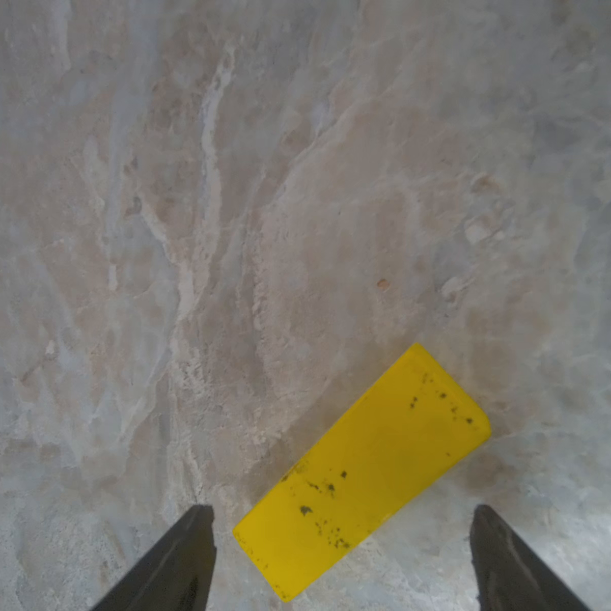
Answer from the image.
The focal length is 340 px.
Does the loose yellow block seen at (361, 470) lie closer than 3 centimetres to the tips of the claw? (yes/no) Yes
